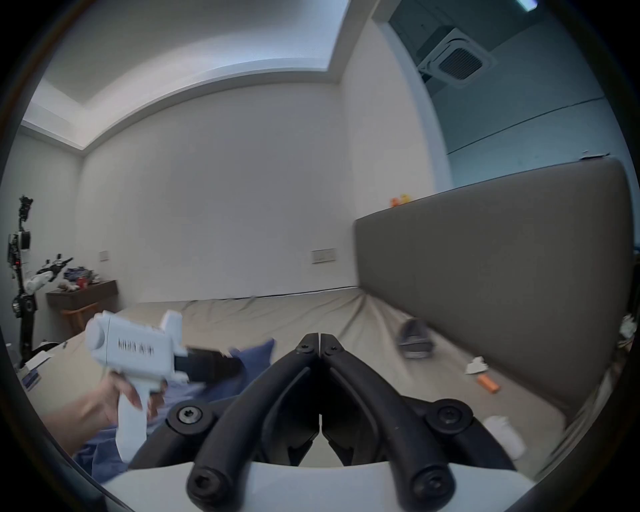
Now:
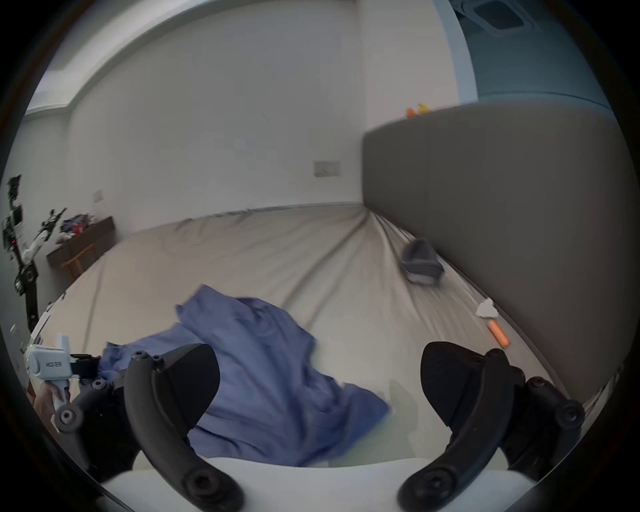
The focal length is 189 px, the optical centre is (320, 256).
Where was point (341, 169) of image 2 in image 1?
[337, 255]
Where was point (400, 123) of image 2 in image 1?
[387, 211]
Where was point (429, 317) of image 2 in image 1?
[428, 384]
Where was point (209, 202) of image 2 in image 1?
[214, 285]
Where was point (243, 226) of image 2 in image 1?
[249, 313]
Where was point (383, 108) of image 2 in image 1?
[371, 197]
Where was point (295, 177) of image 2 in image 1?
[295, 265]
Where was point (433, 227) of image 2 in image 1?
[424, 306]
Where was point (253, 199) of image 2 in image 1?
[256, 285]
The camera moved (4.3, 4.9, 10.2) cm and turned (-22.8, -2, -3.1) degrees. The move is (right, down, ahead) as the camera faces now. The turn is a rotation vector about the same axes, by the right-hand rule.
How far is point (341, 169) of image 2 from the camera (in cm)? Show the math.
In image 1: (337, 255)
Lens distortion: too large to triangulate
Depth by eye ≈ 118.4 cm
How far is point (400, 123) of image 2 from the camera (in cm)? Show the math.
In image 1: (387, 211)
Lens distortion: too large to triangulate
Depth by eye ≈ 57.7 cm
